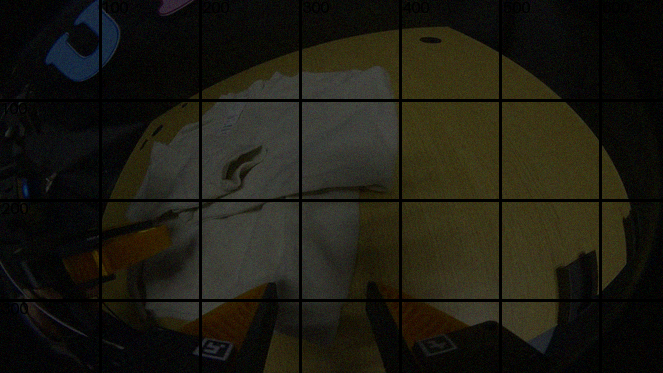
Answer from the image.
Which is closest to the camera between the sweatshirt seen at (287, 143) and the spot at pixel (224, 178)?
The spot at pixel (224, 178)
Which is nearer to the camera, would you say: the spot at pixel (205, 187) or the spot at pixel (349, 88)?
The spot at pixel (205, 187)
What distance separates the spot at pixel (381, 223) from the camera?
~203 millimetres
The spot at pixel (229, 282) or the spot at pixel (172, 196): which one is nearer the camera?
The spot at pixel (229, 282)
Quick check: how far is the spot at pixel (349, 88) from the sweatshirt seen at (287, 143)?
~132 millimetres
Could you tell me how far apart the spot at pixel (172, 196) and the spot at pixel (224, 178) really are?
~110 millimetres
